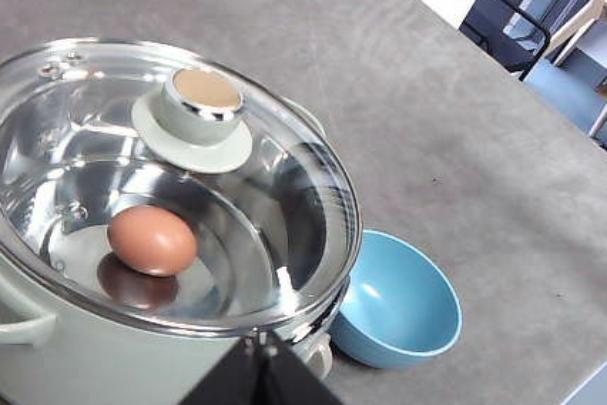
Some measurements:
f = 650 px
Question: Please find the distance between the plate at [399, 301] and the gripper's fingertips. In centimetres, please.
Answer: The fingertips are 42.5 centimeters from the plate at [399, 301].

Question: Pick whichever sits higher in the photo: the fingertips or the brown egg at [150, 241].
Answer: The brown egg at [150, 241] is higher in the photo.

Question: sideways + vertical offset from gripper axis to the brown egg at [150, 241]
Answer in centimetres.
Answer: The sideways and vertical offset from the gripper's axis to the brown egg at [150, 241] is 6.8 centimeters to the left and 8.2 centimeters down.

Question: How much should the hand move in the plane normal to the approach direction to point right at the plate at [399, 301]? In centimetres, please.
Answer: The sideways and vertical offset from the gripper's axis to the plate at [399, 301] is 11.6 centimeters to the right and 18.0 centimeters down.

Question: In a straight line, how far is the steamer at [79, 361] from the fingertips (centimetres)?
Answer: About 20.8 centimeters straight-line.

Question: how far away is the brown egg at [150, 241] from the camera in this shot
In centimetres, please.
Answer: I'd say 40.3 centimeters.

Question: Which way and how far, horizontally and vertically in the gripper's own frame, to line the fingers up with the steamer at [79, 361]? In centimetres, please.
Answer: Aligning the claw with the steamer at [79, 361] in the gripper frame takes 8.8 centimeters to the left and 10.4 centimeters down.

